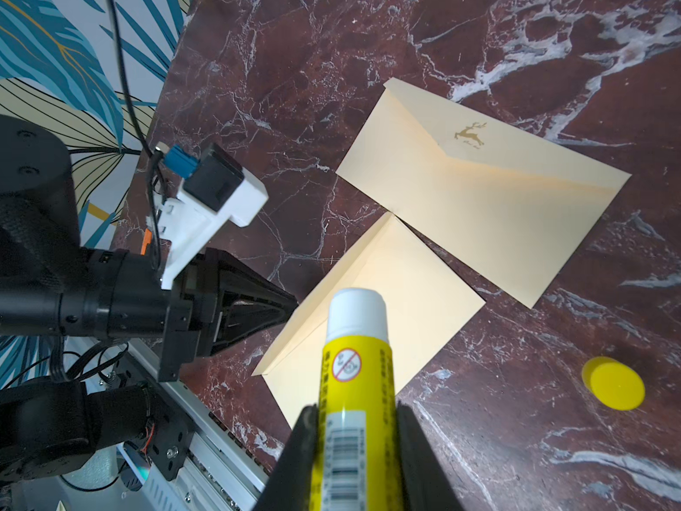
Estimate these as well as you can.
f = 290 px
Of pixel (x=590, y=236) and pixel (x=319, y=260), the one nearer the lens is pixel (x=590, y=236).
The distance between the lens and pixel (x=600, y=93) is 8.3 in.
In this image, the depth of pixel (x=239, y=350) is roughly 14.3 in.
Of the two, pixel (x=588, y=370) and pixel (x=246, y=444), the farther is pixel (x=246, y=444).
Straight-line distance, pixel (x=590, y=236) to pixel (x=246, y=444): 14.8 in.
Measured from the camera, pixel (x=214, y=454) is 14.0 in away.
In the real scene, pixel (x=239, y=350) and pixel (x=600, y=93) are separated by 16.3 in, point to point.
